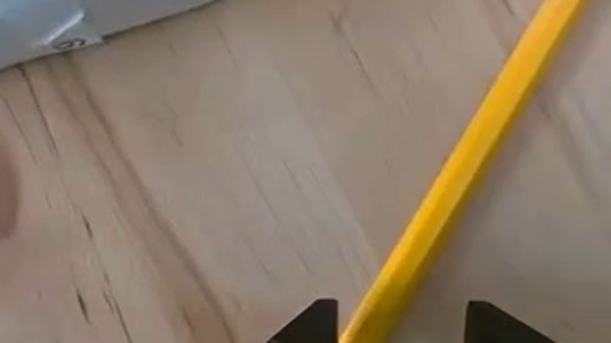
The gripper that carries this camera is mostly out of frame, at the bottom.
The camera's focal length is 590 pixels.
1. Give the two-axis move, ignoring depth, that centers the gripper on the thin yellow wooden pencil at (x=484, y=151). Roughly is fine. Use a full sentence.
In its own frame, the gripper should go toward the thin yellow wooden pencil at (x=484, y=151) by 2 centimetres right and 3 centimetres up.
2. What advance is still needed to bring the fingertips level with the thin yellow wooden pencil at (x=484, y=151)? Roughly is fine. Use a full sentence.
For the fingertips to be even with the thin yellow wooden pencil at (x=484, y=151), the arm must advance 2 centimetres.
